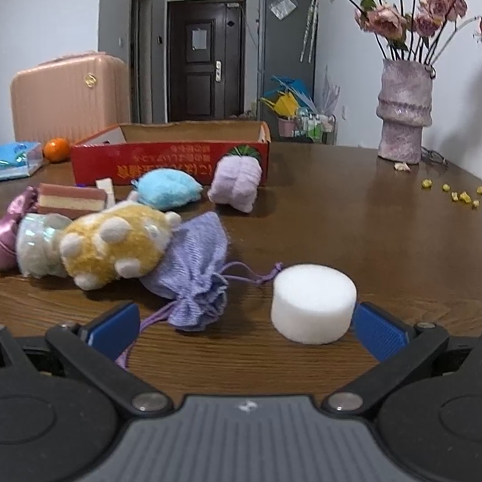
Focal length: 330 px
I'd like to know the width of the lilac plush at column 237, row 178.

5.3 centimeters

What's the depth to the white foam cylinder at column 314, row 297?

21.2 centimeters

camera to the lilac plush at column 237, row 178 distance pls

39.1 centimeters

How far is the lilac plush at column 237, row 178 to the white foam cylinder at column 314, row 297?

21.4 centimeters

